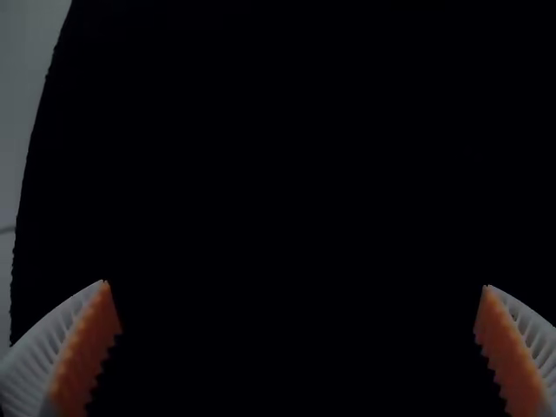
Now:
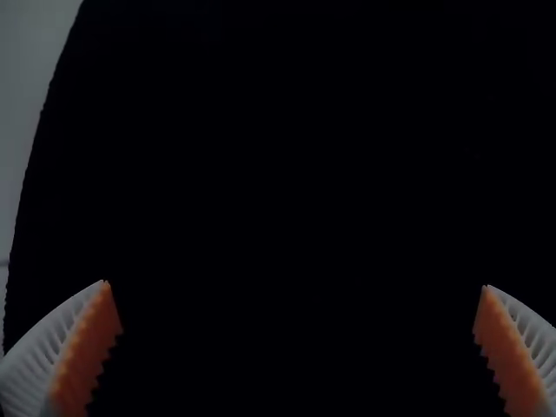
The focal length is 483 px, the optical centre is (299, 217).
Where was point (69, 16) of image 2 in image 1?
out of view
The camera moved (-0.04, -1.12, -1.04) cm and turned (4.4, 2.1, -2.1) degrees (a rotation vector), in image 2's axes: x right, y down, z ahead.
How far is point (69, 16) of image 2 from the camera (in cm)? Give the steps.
Match in image 1: out of view, so can't triangulate
Estimated depth ≈ 43.7 cm
